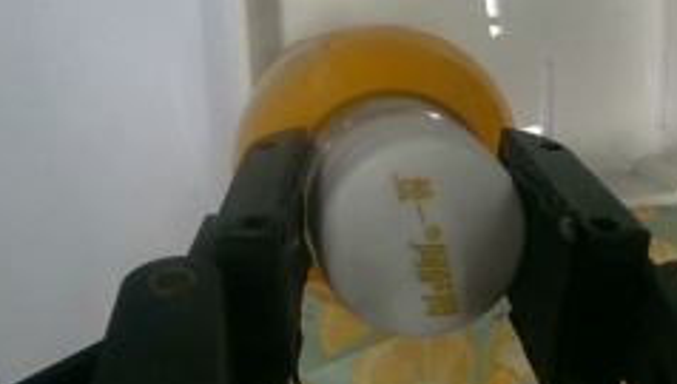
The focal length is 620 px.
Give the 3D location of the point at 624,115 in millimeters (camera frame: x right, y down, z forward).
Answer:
(131, -35, 281)

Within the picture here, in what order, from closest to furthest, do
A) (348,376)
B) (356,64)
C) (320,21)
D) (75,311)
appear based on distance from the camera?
(356,64)
(348,376)
(320,21)
(75,311)

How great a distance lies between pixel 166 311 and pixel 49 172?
22.6 cm

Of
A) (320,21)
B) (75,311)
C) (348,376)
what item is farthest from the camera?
(75,311)

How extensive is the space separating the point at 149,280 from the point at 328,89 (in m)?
0.064

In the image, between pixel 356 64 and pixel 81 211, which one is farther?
pixel 81 211

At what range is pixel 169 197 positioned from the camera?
27.3cm

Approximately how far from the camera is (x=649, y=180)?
0.272m

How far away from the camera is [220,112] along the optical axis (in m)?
0.267

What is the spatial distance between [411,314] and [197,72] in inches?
7.76

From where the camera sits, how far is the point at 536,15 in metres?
0.266

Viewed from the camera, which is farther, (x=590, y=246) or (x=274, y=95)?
(x=274, y=95)

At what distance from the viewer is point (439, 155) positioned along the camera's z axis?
0.087m

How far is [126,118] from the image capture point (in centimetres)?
26.3

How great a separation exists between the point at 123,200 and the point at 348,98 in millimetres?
177

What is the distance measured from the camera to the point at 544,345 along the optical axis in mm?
85

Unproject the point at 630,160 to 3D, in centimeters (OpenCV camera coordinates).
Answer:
(13.6, -1.5, 28.7)

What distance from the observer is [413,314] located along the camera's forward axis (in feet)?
0.297

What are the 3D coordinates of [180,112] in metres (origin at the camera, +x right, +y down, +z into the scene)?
(-0.068, -0.034, 0.265)

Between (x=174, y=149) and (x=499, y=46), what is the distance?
0.148 m

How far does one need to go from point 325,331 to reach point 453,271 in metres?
0.132

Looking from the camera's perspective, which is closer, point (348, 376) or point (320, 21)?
point (348, 376)

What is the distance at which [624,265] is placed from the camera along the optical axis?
7.7 centimetres
